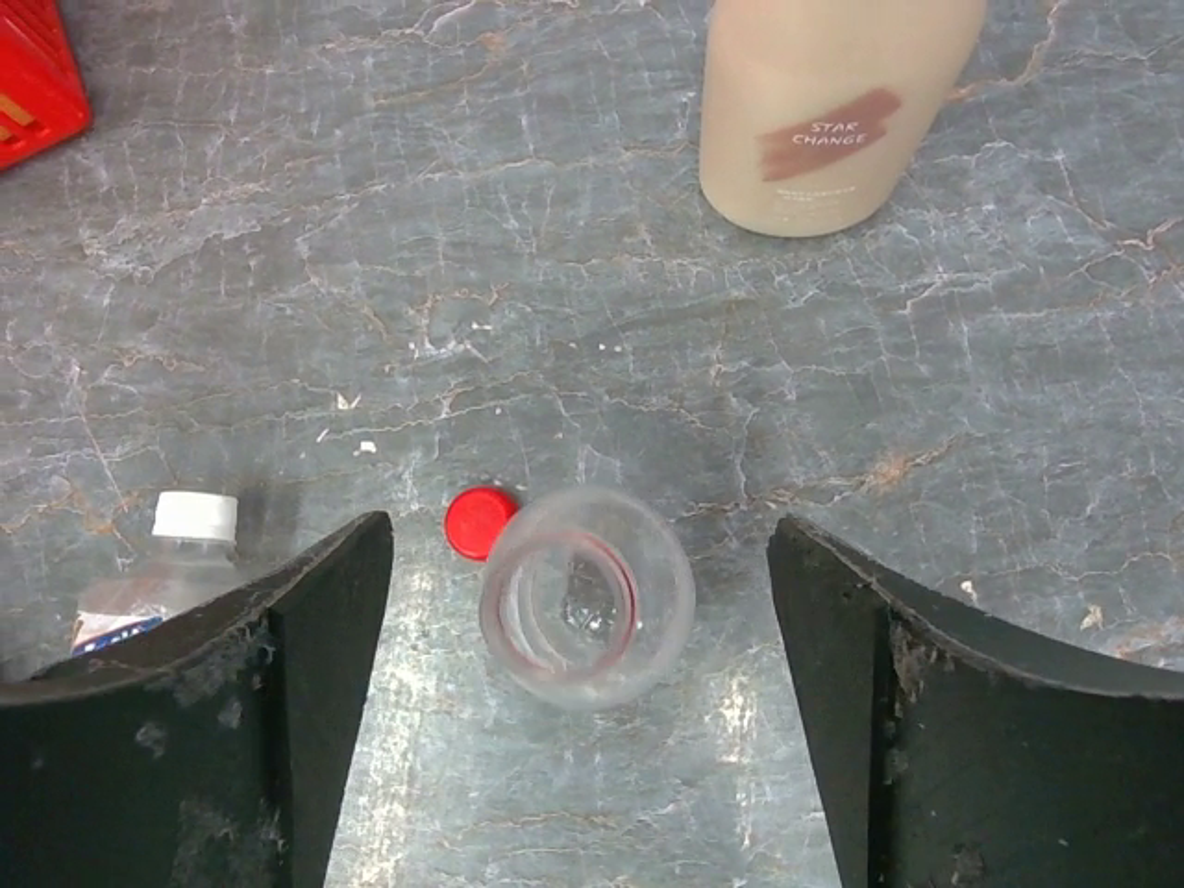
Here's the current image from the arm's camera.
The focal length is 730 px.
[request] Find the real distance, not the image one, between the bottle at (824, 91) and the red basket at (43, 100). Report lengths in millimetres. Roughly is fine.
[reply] 364mm.
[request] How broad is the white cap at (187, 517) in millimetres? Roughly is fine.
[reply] 19mm.
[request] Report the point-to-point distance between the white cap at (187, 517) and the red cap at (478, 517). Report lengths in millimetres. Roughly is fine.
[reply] 116mm.
